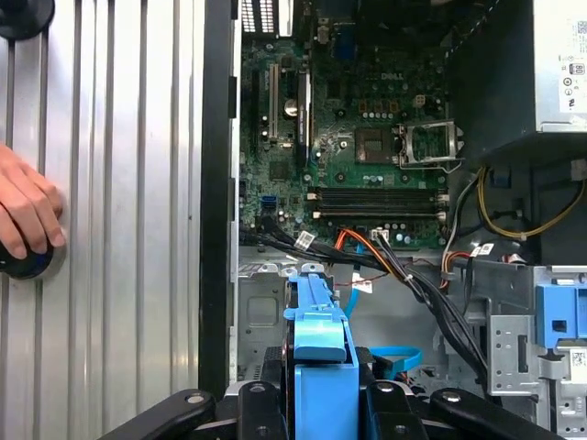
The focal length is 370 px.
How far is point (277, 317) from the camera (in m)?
0.424
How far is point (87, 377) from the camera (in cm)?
42.3
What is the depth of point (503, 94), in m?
0.327
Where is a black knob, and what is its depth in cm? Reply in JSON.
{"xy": [25, 18], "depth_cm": 43.3}
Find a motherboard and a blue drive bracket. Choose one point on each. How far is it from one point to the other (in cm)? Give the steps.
Motherboard: pixel (347, 130), depth: about 42.2 cm
Blue drive bracket: pixel (325, 355), depth: about 12.0 cm
Gap in the image plane: about 16.1 cm
Depth gap = 42.2 - 12.0 = 30.2 cm
Distance = sqrt(gap in the image plane^2 + depth gap^2) = sqrt(16.1^2 + 30.2^2) = 34.2 cm
